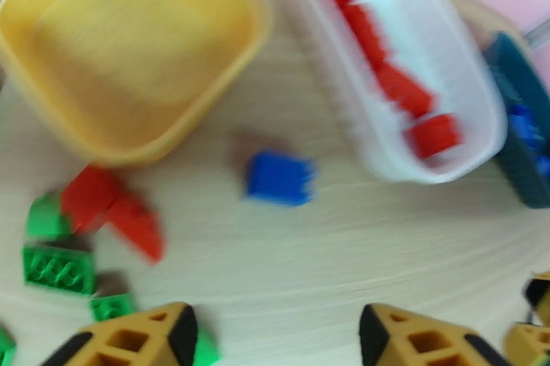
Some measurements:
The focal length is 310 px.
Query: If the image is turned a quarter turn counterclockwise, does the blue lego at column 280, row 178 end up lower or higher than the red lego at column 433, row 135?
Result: lower
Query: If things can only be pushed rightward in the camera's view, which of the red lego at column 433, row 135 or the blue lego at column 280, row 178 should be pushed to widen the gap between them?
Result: the red lego
